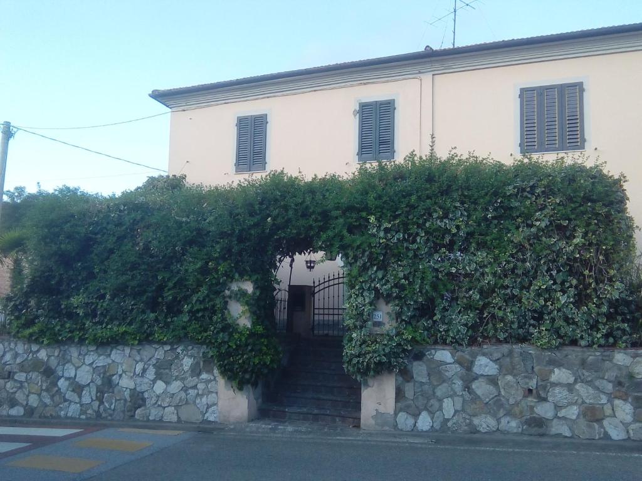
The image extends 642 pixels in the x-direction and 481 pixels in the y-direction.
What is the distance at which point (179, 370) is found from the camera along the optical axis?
9.71 meters

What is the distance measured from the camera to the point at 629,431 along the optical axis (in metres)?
7.72

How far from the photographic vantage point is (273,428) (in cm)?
897

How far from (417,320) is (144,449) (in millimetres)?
4374

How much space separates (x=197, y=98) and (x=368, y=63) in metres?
4.78

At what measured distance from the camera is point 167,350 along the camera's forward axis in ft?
32.2

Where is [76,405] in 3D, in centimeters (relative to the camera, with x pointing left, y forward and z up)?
(435, 1023, -294)

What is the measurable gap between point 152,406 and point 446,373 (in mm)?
4965

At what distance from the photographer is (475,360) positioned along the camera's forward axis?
840 cm

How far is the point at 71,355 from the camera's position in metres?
10.4

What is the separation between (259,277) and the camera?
966cm

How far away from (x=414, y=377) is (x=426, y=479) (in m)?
2.32

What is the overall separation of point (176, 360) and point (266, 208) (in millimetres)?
2997

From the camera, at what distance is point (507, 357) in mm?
8297

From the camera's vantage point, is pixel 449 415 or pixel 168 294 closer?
pixel 449 415

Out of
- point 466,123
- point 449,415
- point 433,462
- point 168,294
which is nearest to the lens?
point 433,462

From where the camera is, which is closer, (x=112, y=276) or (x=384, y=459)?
(x=384, y=459)

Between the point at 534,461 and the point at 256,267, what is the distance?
507 centimetres

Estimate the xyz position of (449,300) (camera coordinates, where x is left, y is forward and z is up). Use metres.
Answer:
(-1.96, 8.72, -0.91)

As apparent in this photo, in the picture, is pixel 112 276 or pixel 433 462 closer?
pixel 433 462

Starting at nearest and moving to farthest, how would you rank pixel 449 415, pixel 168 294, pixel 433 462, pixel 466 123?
pixel 433 462 < pixel 449 415 < pixel 168 294 < pixel 466 123

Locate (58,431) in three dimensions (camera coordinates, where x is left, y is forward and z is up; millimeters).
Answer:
(4339, 9500, -3157)

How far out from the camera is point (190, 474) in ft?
22.2
